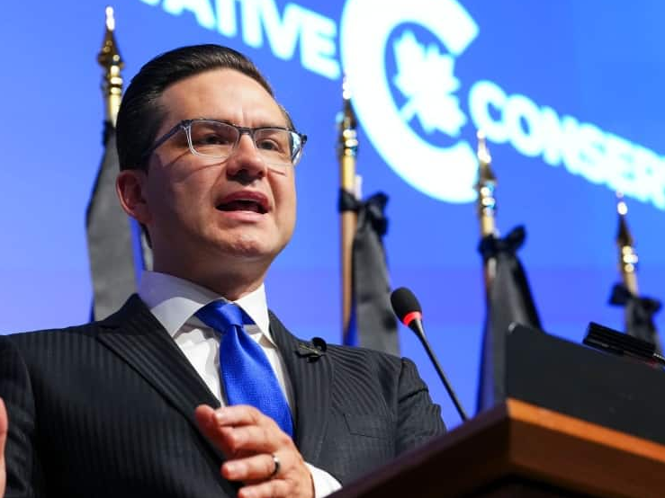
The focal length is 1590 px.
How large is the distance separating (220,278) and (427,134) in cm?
298

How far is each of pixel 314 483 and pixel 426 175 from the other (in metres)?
3.35

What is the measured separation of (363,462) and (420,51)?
3.33m

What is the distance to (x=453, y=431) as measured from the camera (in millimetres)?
1208

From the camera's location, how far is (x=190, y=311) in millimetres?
2142

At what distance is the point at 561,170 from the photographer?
5325 mm

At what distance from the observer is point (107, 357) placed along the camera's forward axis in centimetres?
203

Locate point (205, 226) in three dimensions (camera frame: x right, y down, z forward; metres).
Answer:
(-0.17, -0.03, 2.17)

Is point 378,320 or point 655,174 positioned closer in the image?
point 378,320

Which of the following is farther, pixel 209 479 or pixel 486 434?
pixel 209 479

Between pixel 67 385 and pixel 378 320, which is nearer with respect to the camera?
pixel 67 385

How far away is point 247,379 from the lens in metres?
2.05

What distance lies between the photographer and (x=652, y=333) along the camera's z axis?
5.24 meters

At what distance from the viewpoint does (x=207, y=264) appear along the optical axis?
2.17m

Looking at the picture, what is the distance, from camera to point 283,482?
1.71 m

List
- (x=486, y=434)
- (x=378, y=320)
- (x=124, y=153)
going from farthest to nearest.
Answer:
(x=378, y=320)
(x=124, y=153)
(x=486, y=434)

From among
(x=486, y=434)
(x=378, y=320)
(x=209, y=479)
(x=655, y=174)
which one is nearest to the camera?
(x=486, y=434)

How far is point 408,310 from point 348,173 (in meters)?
2.66

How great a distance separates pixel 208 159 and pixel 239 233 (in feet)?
0.43

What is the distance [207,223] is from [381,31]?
9.80 ft

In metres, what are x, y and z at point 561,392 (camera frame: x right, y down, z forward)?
(0.18, 0.11, 1.24)

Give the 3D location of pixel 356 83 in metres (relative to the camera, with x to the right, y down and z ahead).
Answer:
(0.08, -0.53, 5.01)

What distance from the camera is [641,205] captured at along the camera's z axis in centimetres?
554
